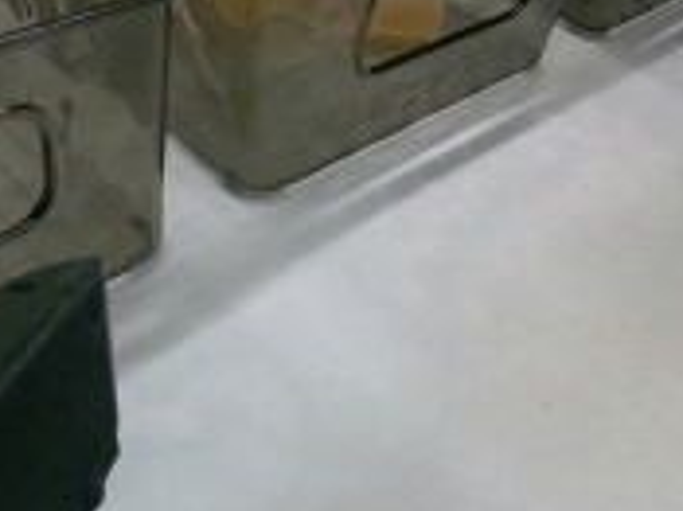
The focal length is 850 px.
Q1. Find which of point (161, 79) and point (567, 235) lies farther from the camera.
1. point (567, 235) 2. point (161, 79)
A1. 1. point (567, 235)

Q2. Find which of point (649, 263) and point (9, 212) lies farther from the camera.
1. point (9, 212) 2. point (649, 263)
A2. 2. point (649, 263)

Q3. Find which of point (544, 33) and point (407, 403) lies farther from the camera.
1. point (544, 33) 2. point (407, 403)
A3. 1. point (544, 33)

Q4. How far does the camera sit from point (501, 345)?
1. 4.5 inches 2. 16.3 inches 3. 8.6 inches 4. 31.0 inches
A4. 3. 8.6 inches

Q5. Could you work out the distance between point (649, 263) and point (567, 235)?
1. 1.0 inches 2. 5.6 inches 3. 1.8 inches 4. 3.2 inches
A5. 1. 1.0 inches

